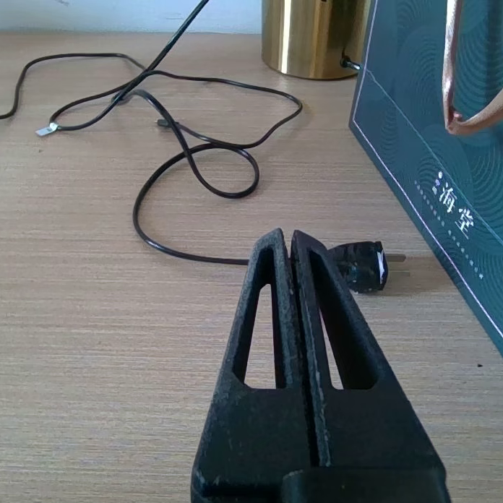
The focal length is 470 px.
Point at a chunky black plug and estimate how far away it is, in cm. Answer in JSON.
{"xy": [363, 266], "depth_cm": 28.0}
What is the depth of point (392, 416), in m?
0.075
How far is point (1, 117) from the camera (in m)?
0.417
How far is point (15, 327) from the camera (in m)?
0.271
